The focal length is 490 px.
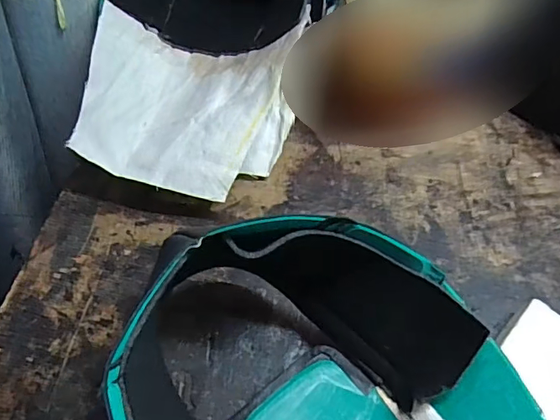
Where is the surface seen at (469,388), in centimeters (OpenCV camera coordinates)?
(9.5, 9.0, 25.7)

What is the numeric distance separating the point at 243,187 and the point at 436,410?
8.34 inches

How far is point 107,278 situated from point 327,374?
0.547 ft

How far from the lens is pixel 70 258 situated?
344mm

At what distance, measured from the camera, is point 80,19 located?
419mm

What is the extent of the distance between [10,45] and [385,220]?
36.6 cm

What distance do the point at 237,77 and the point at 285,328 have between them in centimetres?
20.5

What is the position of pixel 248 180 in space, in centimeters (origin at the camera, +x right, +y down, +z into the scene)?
(-2.6, -2.4, 39.9)

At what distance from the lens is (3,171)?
17.63 inches

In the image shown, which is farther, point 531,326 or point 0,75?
point 0,75

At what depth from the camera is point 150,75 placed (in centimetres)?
41.5

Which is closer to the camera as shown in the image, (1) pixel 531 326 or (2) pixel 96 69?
(1) pixel 531 326

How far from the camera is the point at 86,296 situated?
326mm

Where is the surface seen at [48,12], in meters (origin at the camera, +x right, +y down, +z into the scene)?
(-0.205, -0.175, 0.411)

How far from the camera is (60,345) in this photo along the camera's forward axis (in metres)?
0.303

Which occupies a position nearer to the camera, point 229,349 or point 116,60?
point 229,349

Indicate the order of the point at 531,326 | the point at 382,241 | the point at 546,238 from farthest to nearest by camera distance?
the point at 546,238 → the point at 531,326 → the point at 382,241

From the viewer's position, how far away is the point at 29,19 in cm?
41.8

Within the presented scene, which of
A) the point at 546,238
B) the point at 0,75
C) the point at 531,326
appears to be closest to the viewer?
the point at 531,326

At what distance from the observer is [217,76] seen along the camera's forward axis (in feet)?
1.348

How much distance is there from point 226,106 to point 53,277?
0.182 metres

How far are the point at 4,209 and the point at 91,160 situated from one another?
0.601 ft

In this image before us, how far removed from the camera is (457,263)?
360mm
